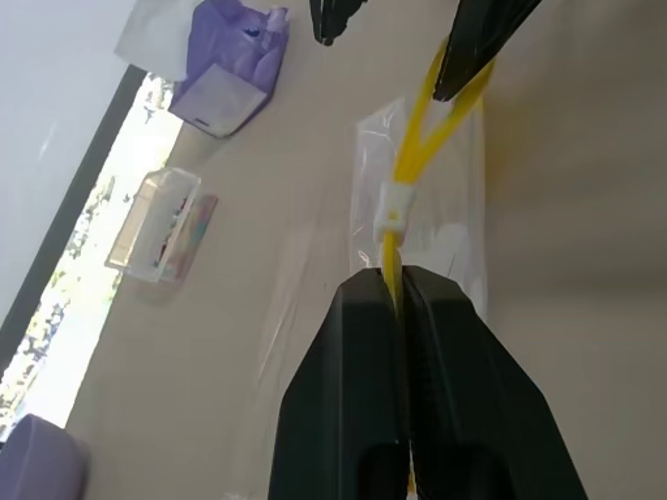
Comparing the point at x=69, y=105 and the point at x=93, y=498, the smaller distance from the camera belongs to the point at x=93, y=498.
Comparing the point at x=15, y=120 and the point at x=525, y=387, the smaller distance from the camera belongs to the point at x=525, y=387.
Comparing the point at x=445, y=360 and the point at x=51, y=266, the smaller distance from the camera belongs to the point at x=445, y=360.
